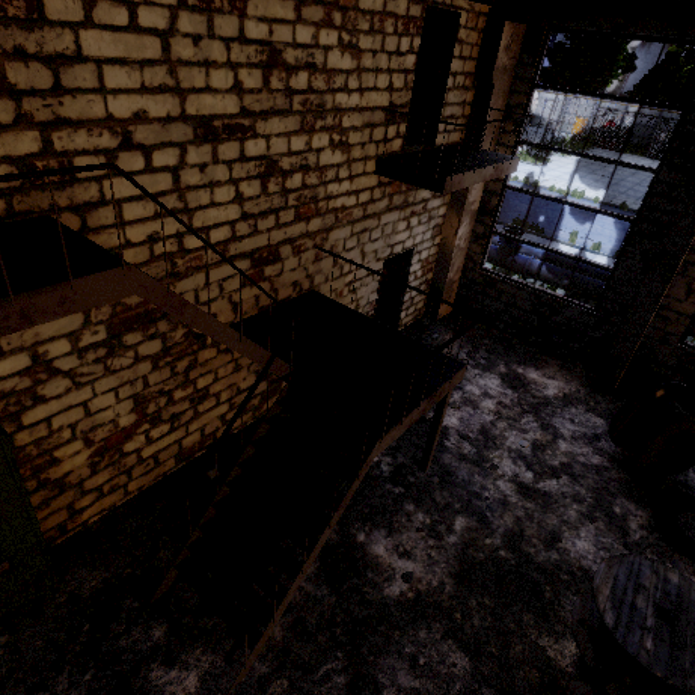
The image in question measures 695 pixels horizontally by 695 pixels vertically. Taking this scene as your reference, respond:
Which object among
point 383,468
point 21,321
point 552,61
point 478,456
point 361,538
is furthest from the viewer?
point 552,61

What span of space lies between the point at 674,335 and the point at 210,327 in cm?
959

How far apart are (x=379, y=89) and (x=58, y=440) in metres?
6.75

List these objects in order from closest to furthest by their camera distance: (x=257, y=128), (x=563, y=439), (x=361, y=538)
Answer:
(x=257, y=128), (x=361, y=538), (x=563, y=439)

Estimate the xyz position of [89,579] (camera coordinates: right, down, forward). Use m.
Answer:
(-3.24, 2.91, 5.99)

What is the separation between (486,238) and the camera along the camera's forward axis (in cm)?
1176

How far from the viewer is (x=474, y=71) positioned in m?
9.57

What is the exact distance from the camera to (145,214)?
5332 mm

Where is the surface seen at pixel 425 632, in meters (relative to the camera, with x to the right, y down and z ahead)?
(0.94, 3.46, 5.90)

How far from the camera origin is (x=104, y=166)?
334 centimetres

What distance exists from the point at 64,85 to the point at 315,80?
3.32 m

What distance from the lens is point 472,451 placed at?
343 inches

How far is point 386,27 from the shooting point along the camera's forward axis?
23.3 feet

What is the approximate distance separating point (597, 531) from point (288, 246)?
21.3 feet

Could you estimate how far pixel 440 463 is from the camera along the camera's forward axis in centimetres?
836

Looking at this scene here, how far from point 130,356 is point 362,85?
5.15 metres

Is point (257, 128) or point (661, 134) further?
point (661, 134)

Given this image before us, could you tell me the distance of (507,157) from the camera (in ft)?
31.4

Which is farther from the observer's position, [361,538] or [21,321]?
[361,538]

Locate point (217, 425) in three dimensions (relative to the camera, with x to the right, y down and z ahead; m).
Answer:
(-2.15, 1.29, 7.94)

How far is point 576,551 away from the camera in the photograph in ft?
23.7

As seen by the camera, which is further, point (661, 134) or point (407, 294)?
point (661, 134)

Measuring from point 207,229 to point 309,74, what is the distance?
248cm
